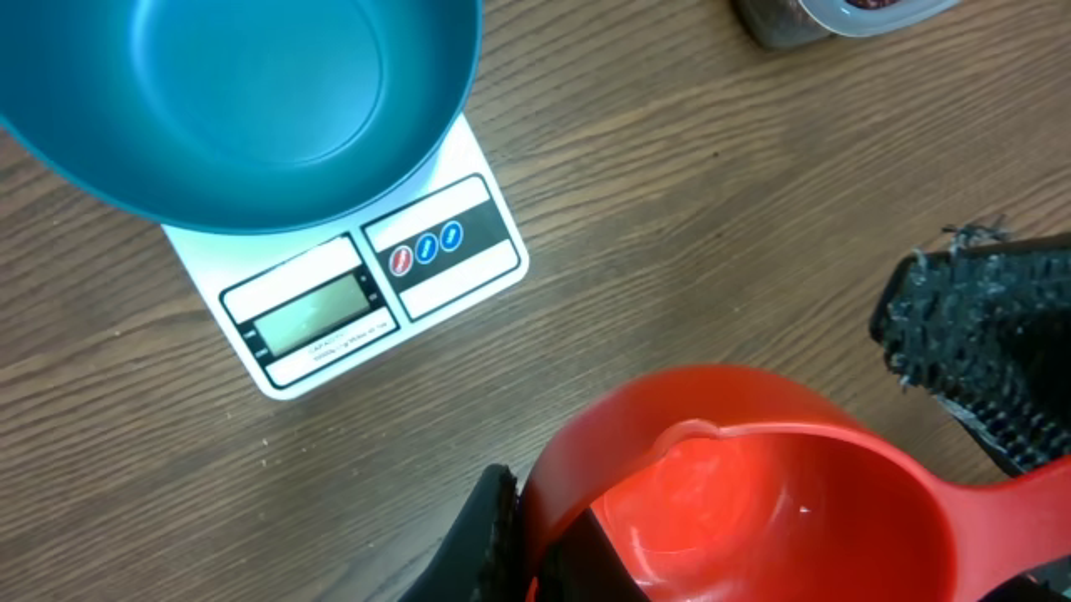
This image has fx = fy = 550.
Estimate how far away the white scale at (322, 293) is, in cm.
26.7
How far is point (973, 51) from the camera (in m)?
0.40
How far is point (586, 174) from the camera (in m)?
0.32
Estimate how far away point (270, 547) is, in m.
0.28
